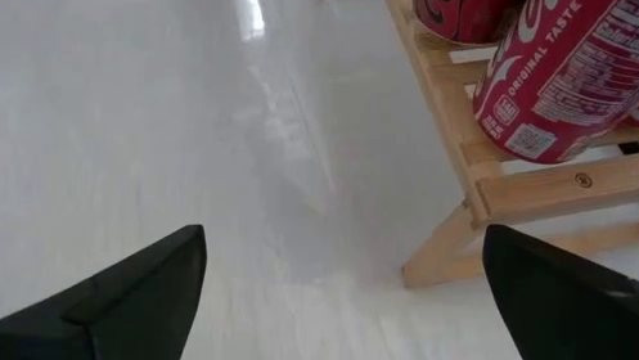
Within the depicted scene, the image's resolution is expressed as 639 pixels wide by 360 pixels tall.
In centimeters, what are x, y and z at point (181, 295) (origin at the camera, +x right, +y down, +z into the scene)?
(-3.0, 2.5, 8.9)

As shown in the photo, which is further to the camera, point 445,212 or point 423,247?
point 445,212

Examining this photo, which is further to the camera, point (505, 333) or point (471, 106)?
point (505, 333)

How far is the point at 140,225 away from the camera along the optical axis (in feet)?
1.221

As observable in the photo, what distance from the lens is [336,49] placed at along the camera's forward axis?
490 mm

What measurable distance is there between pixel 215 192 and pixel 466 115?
24.2 cm

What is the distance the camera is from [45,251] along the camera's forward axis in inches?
13.99

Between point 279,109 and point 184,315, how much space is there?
0.368 metres

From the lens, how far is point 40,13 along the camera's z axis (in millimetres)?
487

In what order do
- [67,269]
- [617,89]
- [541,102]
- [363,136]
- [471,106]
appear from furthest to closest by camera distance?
[363,136], [67,269], [471,106], [541,102], [617,89]

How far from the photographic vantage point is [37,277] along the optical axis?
0.344 metres

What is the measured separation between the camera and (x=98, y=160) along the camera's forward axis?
40.0cm

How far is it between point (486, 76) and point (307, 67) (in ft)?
0.920

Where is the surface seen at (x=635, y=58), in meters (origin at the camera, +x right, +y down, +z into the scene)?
(0.111, -0.043, 0.150)

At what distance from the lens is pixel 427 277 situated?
340 millimetres

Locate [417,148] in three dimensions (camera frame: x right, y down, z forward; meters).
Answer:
(0.099, -0.032, 0.432)

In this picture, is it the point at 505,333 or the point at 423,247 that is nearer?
the point at 423,247

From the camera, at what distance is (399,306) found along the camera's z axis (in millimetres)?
356

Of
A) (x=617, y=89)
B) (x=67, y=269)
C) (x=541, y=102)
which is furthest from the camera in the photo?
(x=67, y=269)

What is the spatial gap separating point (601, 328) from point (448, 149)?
0.604 feet

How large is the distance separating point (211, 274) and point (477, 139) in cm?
24.1

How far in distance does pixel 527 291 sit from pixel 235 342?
0.287 m

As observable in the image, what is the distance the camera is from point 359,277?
14.38 inches
